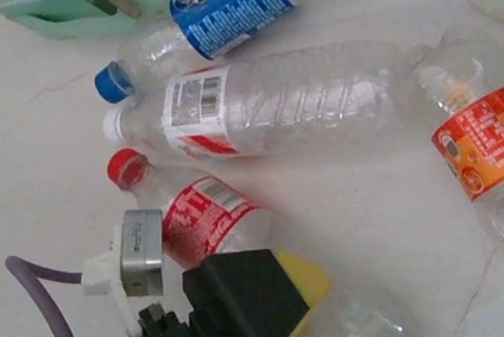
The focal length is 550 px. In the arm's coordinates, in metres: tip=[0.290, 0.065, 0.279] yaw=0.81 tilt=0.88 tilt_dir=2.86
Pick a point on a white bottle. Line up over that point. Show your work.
White bottle: pixel (275, 108)
Going straight down, the gripper lands at: (458, 293)
Offset right in the picture ≈ -0.090 m
Offset up in the picture ≈ 0.110 m
Picture right, in the arm's axes = (cos(yaw), sin(yaw)) = (cos(0.81), sin(0.81)) = (0.689, 0.724)
Picture up, in the arm's axes = (-sin(yaw), cos(yaw)) = (-0.724, 0.689)
Move = offset right · picture right + offset up · picture up = -0.090 · (0.689, 0.724) + 0.110 · (-0.724, 0.689) = (-0.142, 0.011) m
Target = tip + move = (0.290, 0.065) + (-0.142, 0.011) = (0.148, 0.076) m
Length of the move = √((-0.142)² + 0.011²) = 0.142 m
Lined up to begin with (within 0.02 m)? 0.142 ≥ 0.02, so no
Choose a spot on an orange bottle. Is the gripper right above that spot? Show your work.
Orange bottle: pixel (492, 143)
Going straight down, the gripper lands at: (458, 293)
Offset right in the picture ≈ 0.029 m
Offset up in the picture ≈ 0.074 m
Picture right, in the arm's axes = (cos(yaw), sin(yaw)) = (cos(0.81), sin(0.81)) = (0.689, 0.724)
Picture up, in the arm's axes = (-sin(yaw), cos(yaw)) = (-0.724, 0.689)
Move = offset right · picture right + offset up · picture up = 0.029 · (0.689, 0.724) + 0.074 · (-0.724, 0.689) = (-0.034, 0.072) m
Target = tip + move = (0.290, 0.065) + (-0.034, 0.072) = (0.256, 0.137) m
Length of the move = √((-0.034)² + 0.072²) = 0.080 m
Lined up (within 0.02 m)? 0.080 ≥ 0.02, so no
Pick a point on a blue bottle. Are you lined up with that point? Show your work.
Blue bottle: pixel (231, 2)
Going straight down, the gripper lands at: (458, 293)
Offset right in the picture ≈ -0.123 m
Offset up in the picture ≈ 0.193 m
Picture right, in the arm's axes = (cos(yaw), sin(yaw)) = (cos(0.81), sin(0.81)) = (0.689, 0.724)
Picture up, in the arm's axes = (-sin(yaw), cos(yaw)) = (-0.724, 0.689)
Move = offset right · picture right + offset up · picture up = -0.123 · (0.689, 0.724) + 0.193 · (-0.724, 0.689) = (-0.224, 0.044) m
Target = tip + move = (0.290, 0.065) + (-0.224, 0.044) = (0.066, 0.109) m
Length of the move = √((-0.224)² + 0.044²) = 0.228 m
Lined up (within 0.02 m)? 0.228 ≥ 0.02, so no
